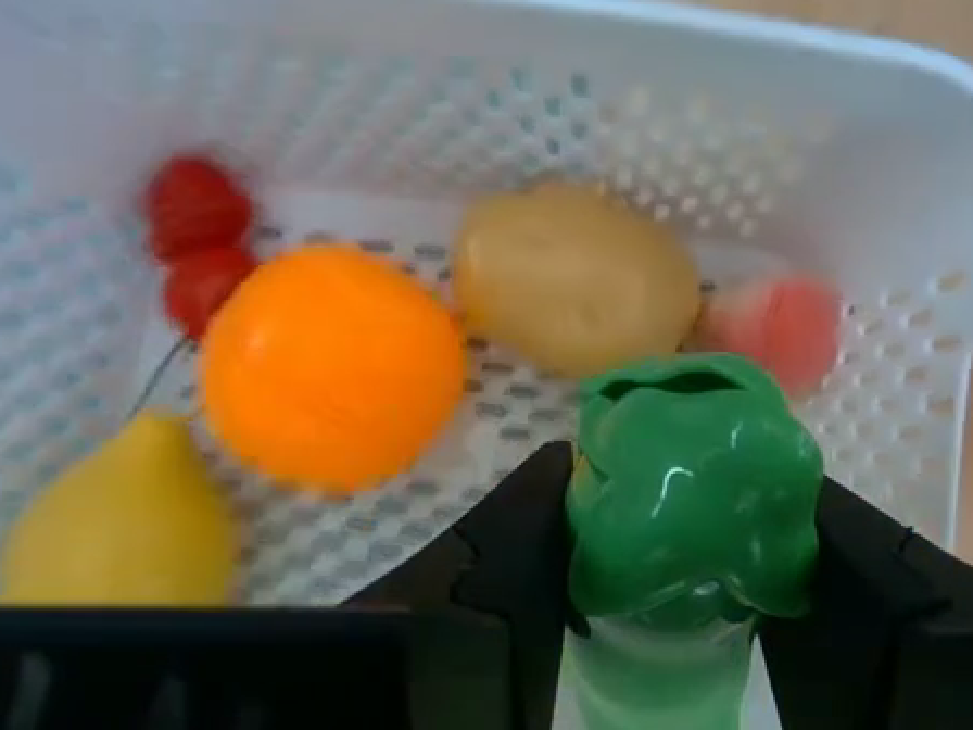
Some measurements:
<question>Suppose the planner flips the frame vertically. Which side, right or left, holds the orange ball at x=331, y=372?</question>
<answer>left</answer>
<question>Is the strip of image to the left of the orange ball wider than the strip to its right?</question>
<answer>no</answer>
